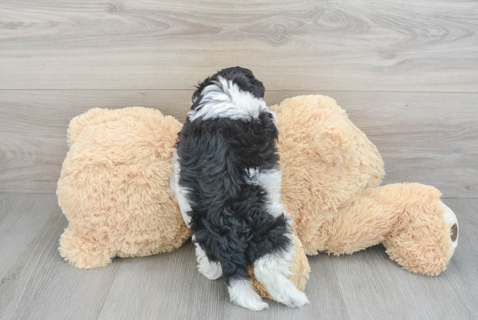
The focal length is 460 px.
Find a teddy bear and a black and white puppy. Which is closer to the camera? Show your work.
Teddy bear: pixel (311, 192), depth: about 81.8 cm
Black and white puppy: pixel (235, 190), depth: about 72.3 cm
Depths: 72.3 < 81.8
Closer: black and white puppy
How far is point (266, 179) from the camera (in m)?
0.73
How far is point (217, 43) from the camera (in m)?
0.91
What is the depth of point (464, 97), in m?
0.96
